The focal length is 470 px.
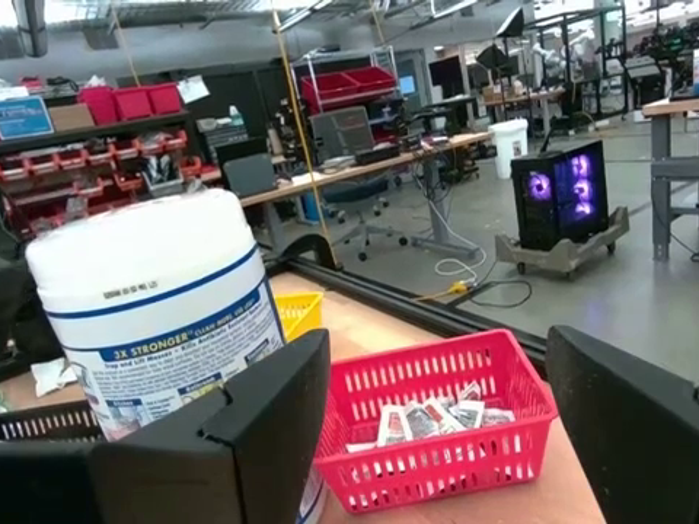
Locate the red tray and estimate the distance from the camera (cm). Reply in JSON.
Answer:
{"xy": [431, 401], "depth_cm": 34.5}

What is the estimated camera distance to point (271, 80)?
395.4 cm

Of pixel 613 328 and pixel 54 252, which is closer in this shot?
pixel 54 252

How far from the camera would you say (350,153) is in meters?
2.795

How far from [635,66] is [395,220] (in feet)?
8.745

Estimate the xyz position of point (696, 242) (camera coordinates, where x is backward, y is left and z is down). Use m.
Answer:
(-2.242, -1.773, -0.101)

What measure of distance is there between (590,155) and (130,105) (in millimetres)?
2096

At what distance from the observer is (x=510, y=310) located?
2.059m

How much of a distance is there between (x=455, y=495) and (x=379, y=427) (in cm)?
7.3

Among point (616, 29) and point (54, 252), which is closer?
point (54, 252)

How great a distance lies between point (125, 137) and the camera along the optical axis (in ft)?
6.118

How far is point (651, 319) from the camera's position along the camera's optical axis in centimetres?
170.7

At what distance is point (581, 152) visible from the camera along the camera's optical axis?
7.378 ft

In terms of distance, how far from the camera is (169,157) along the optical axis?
75.28 inches

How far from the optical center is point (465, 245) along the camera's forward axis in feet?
9.044

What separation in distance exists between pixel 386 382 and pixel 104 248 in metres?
0.249

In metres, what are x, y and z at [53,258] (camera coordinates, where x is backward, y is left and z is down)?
(-0.180, 0.107, -0.001)

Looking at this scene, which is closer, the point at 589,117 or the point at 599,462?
the point at 599,462
